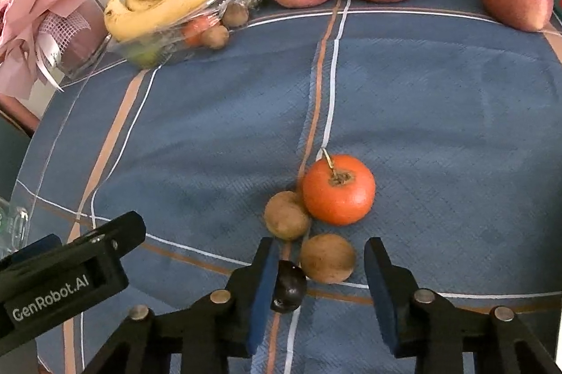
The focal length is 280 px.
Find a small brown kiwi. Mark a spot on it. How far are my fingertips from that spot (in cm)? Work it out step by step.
Where the fingertips would meet: pixel (320, 249), depth ≈ 12.9 cm
Small brown kiwi: pixel (286, 217), depth ≈ 13.5 cm
Ahead = object depth - fingertip depth = 13.5 - 12.9 = 0.6 cm
Right of the fingertips ≈ -1.7 cm
Down from the fingertips ≈ -1.5 cm
Total distance = √(ahead² + right² + down²) = √(0.6² + (-1.7)² + (-1.5)²) = 2.3 cm
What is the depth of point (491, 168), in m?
0.134
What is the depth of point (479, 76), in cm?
15.6
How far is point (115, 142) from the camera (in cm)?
22.4
